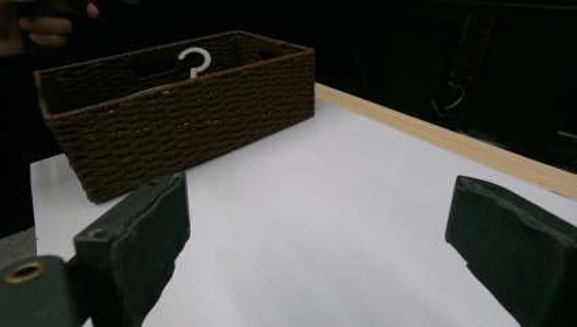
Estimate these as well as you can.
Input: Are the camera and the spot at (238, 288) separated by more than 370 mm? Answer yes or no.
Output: no
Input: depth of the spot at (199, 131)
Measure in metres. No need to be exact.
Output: roughly 0.43 m
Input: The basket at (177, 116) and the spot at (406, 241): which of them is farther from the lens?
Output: the basket at (177, 116)
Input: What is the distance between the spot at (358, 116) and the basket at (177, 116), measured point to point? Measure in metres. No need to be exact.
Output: roughly 0.32 m
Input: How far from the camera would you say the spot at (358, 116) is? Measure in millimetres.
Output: roughly 549 mm
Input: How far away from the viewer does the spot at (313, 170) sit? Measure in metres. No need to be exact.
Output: roughly 0.42 m
